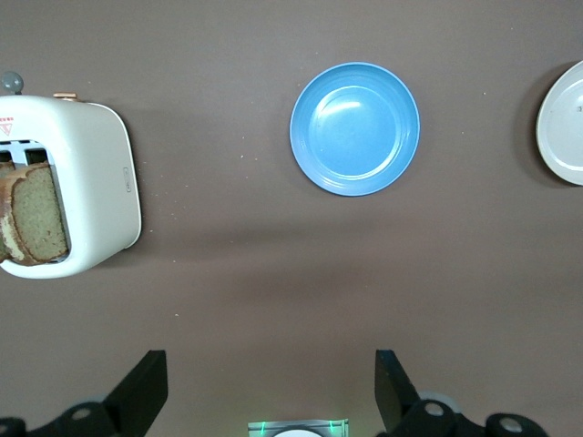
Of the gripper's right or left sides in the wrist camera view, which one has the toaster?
left
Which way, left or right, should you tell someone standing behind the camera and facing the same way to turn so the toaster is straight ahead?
left
